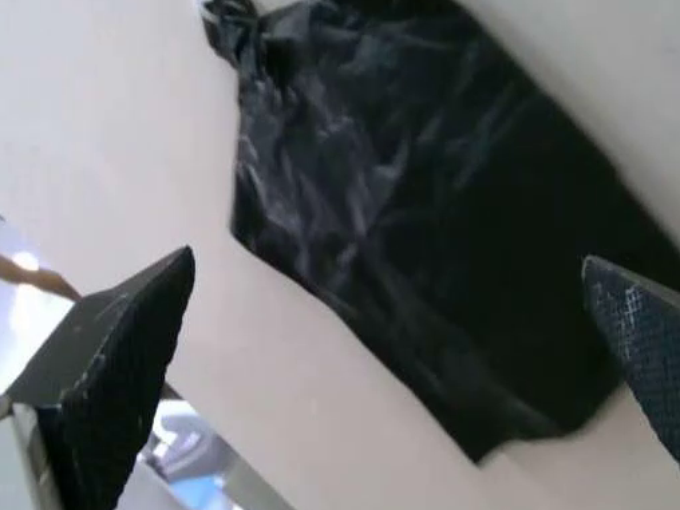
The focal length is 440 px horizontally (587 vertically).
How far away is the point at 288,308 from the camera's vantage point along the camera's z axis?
2.060ft

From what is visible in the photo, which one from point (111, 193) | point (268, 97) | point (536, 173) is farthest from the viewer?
point (111, 193)

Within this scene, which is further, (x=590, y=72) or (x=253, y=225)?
(x=253, y=225)

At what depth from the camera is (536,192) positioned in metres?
0.383

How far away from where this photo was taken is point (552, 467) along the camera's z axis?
576 millimetres

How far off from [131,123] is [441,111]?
1.410 ft

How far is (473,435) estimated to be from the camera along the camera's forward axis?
0.544 meters

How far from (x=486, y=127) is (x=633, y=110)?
0.431 ft

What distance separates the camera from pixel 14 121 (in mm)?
668

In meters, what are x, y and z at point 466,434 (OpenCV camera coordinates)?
(0.159, 0.170, 0.546)

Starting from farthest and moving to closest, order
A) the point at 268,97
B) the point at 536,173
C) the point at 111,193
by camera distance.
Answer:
the point at 111,193, the point at 268,97, the point at 536,173

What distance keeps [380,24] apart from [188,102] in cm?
27.3

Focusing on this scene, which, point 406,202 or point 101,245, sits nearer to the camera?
point 406,202

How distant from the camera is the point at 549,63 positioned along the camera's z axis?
39.5 cm

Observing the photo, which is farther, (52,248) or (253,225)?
(52,248)

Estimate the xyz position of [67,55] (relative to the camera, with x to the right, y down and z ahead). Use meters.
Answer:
(-0.376, -0.206, 0.582)

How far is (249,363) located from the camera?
27.76 inches

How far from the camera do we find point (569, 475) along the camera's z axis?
57.1 cm

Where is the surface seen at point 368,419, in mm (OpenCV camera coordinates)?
(43, 188, 661)

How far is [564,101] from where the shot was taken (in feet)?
1.316

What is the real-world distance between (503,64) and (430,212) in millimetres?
118

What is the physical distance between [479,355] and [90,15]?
1.869 feet

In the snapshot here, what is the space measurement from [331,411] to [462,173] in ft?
1.295
